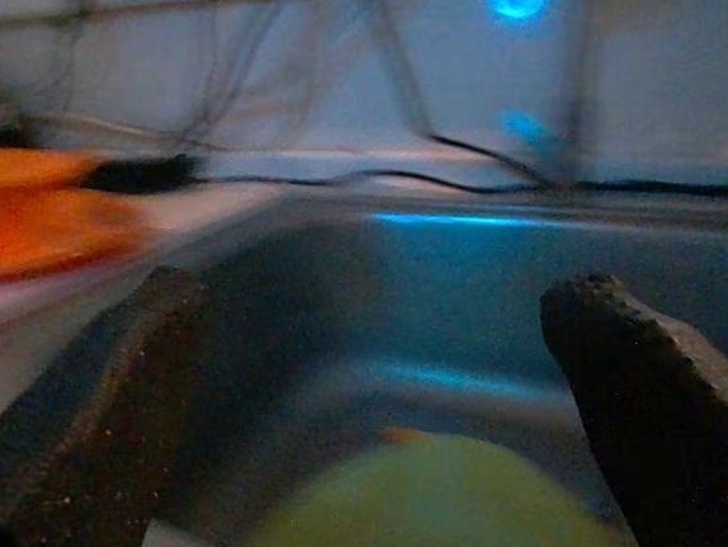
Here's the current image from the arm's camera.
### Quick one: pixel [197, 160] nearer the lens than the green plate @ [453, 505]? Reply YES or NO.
NO

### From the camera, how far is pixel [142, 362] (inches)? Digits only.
2.7

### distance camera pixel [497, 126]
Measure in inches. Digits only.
18.8

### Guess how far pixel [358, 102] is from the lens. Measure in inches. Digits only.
20.2

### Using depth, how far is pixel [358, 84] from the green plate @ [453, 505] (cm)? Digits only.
38.5

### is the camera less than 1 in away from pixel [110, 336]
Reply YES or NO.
NO

